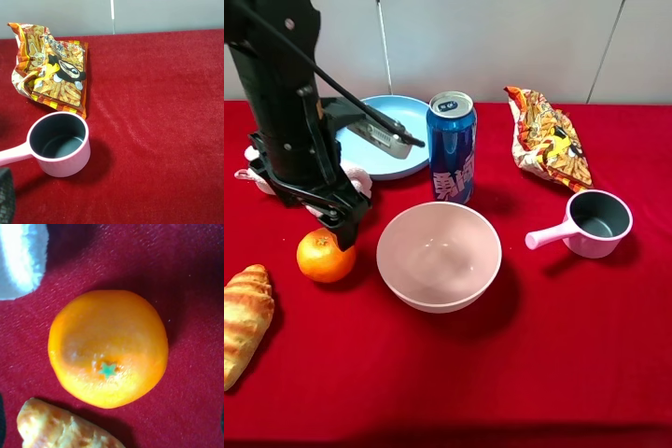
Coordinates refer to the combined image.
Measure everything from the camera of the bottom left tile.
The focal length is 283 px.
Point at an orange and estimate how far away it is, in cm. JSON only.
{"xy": [108, 347], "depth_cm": 15.6}
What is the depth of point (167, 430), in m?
0.26
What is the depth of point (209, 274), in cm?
19.1
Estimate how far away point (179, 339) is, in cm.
21.5
